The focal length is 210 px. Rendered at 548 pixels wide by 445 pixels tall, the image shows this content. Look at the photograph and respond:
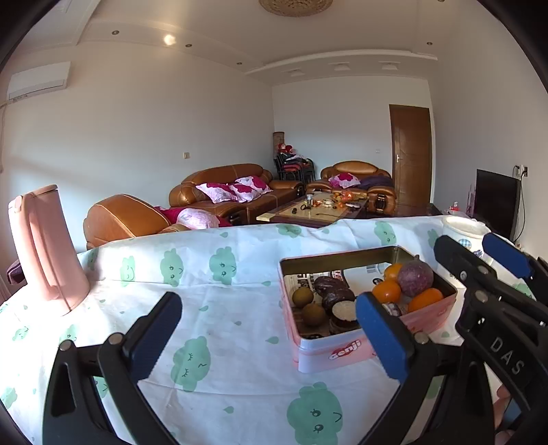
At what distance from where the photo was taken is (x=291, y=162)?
3956 mm

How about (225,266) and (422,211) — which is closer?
(225,266)

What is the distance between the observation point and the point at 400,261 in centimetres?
28.1

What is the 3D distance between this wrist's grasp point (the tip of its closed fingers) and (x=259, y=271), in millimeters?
189

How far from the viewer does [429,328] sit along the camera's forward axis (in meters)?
0.160

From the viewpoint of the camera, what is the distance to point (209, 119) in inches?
111.69

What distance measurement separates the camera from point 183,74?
7.233 ft

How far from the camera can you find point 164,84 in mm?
2018

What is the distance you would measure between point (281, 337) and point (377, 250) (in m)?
0.195

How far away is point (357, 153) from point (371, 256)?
4.179 metres

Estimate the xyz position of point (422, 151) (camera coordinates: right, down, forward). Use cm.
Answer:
(306.8, -163.5, 308.3)

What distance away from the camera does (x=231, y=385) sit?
0.149 meters

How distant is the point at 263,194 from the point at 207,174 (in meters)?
0.846

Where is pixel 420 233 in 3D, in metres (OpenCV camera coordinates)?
(0.291, -0.002, 0.322)

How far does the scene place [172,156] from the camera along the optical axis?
7.965 feet

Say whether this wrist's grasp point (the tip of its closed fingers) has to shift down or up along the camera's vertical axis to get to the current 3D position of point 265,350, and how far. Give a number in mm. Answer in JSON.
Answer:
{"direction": "down", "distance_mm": 83}

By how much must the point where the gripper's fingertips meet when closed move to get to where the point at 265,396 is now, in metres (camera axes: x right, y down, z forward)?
(-0.002, 0.101, 0.007)

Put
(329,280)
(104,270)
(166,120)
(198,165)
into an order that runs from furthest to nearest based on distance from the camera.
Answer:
(198,165) → (166,120) → (104,270) → (329,280)

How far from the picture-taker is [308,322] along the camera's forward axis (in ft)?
0.690

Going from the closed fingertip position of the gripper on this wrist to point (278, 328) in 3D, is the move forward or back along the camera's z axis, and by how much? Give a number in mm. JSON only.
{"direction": "forward", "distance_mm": 88}

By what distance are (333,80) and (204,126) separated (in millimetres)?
2933

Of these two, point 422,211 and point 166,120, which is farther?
point 422,211

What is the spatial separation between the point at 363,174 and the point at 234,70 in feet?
10.237

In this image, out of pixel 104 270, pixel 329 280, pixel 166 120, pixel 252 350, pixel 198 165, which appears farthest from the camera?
pixel 198 165

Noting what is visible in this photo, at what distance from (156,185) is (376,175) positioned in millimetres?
3487

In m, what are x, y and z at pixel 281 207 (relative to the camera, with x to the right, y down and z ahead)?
(0.129, -0.255, 2.007)

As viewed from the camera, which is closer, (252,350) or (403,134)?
(252,350)
